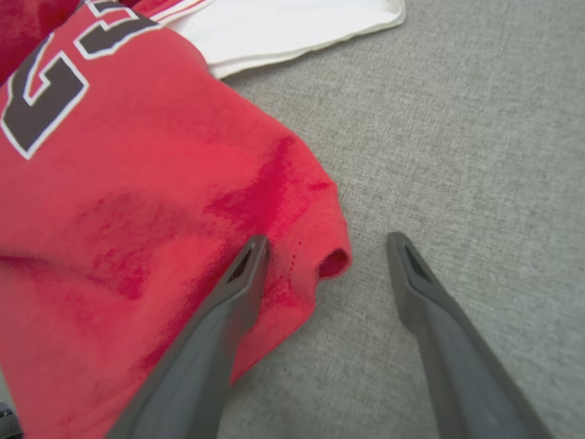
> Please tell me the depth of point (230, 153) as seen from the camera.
The camera is 11.6 cm from point (230, 153).
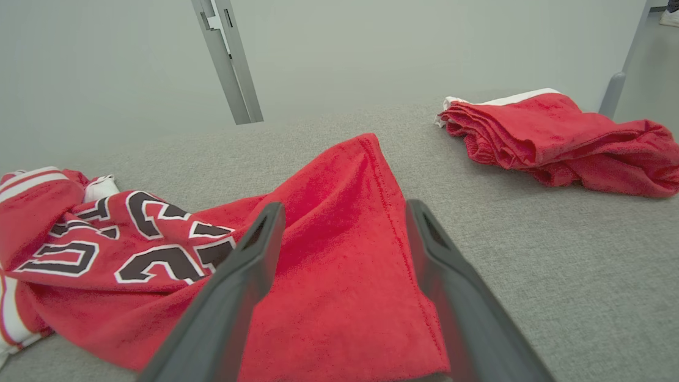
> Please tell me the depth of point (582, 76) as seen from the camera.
The camera is 78.1 cm from point (582, 76).
